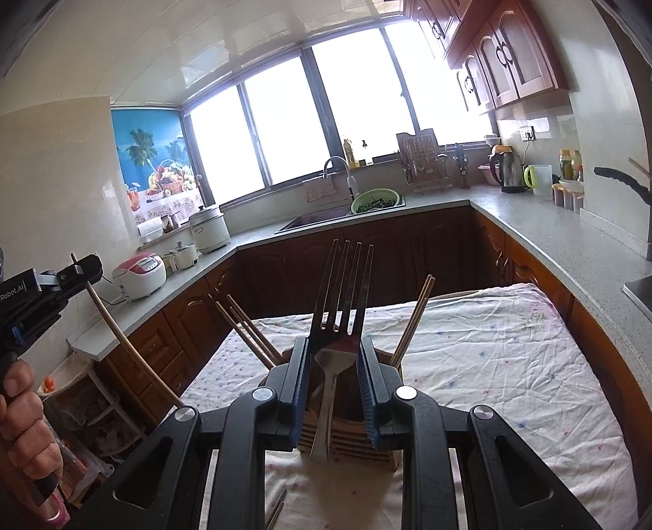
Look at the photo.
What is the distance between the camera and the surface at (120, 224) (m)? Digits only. 1.309
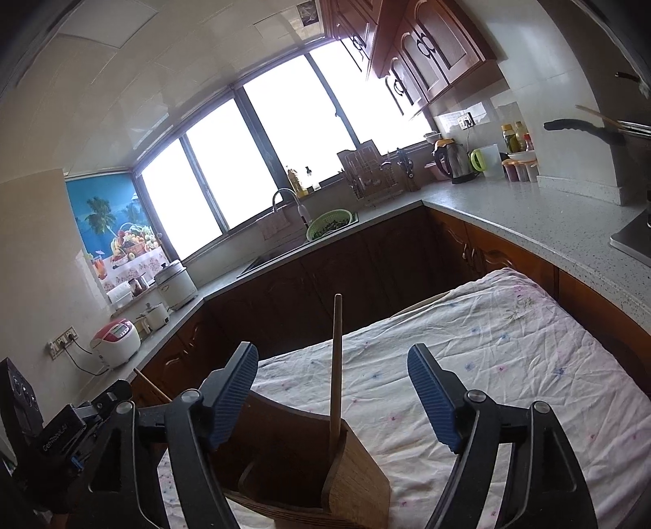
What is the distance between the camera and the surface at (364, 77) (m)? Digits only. 1.387
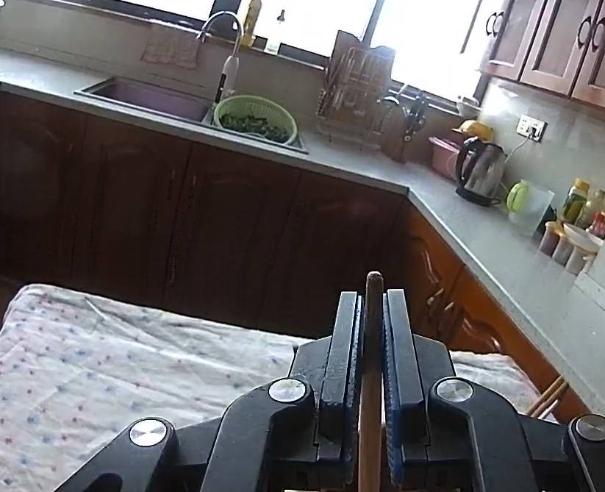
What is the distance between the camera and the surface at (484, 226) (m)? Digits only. 1.303
